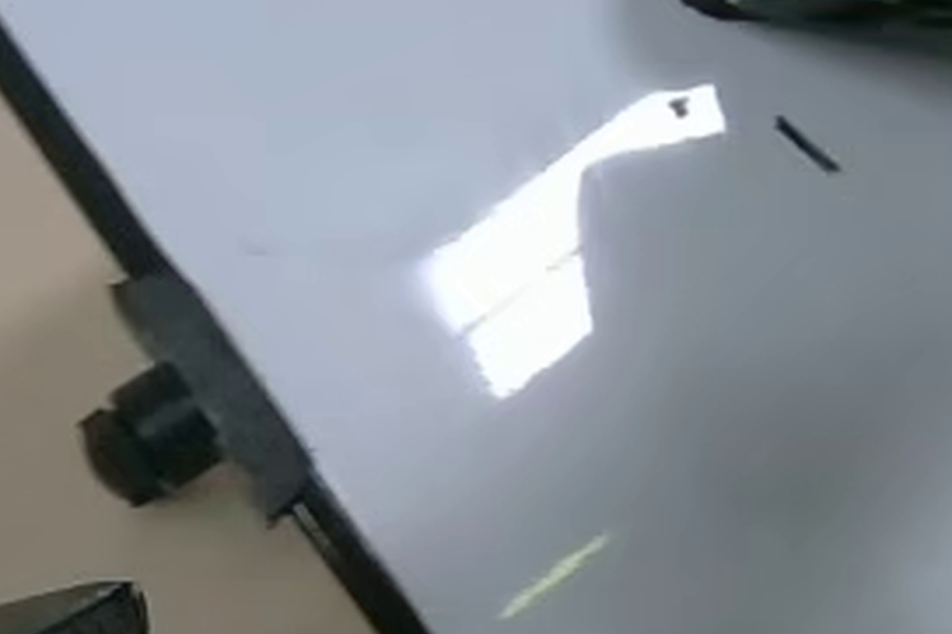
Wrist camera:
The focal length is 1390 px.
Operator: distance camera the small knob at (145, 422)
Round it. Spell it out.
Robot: fifteen centimetres
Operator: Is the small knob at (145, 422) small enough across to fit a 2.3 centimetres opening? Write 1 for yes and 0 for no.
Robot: 1
